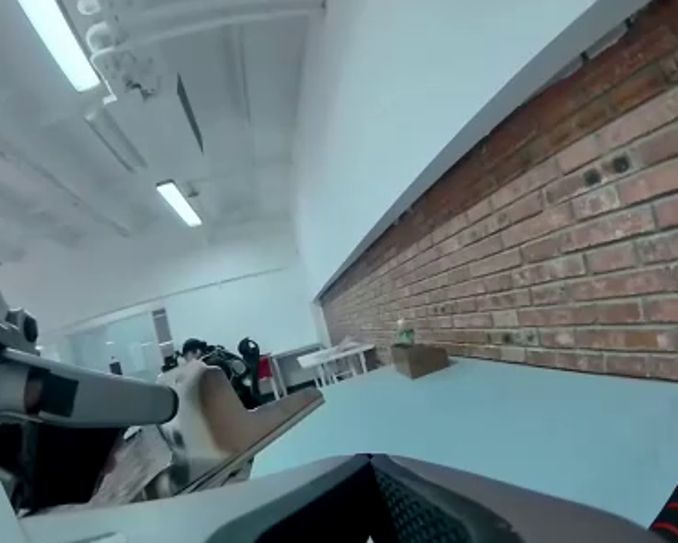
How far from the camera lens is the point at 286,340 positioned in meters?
4.526

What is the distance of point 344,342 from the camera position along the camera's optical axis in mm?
2572

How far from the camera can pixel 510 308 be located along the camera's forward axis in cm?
71.9

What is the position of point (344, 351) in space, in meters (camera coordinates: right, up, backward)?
(0.039, -0.664, -2.212)

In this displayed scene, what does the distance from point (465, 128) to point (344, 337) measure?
2861 millimetres

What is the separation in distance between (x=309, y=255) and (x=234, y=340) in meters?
2.119

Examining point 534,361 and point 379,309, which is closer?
point 534,361

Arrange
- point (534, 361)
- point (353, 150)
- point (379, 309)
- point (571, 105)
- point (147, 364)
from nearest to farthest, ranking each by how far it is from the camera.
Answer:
point (571, 105) < point (534, 361) < point (353, 150) < point (379, 309) < point (147, 364)

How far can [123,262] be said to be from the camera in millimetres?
4316

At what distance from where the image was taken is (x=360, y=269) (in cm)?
209.4

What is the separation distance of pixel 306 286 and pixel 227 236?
5.223 ft

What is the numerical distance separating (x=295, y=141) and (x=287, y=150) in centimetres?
30.8

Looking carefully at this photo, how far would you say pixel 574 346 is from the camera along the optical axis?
0.511 m

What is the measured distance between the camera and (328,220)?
2200 millimetres

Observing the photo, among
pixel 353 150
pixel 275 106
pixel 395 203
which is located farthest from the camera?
pixel 275 106

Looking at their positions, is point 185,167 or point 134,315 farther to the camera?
point 134,315

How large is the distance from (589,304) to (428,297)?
0.742 metres

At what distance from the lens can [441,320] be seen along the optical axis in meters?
1.112

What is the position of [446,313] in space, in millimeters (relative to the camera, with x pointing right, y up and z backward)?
(444, -166, -1068)

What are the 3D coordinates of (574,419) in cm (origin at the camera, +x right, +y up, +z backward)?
(41.3, -24.6, -33.3)

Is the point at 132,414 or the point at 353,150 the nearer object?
the point at 132,414

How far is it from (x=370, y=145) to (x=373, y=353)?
5.245ft

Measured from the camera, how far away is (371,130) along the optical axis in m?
1.130
